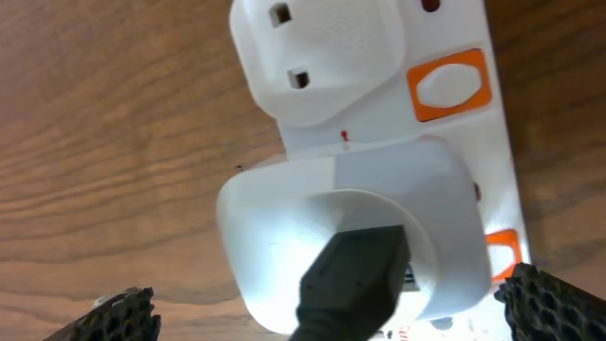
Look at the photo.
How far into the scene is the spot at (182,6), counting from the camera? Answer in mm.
Roughly 144 mm.

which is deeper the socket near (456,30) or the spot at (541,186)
Probably the spot at (541,186).

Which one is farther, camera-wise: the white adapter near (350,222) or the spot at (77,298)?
The spot at (77,298) lies farther out.

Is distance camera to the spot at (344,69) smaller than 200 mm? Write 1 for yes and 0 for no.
1

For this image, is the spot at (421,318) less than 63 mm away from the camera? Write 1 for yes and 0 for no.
0

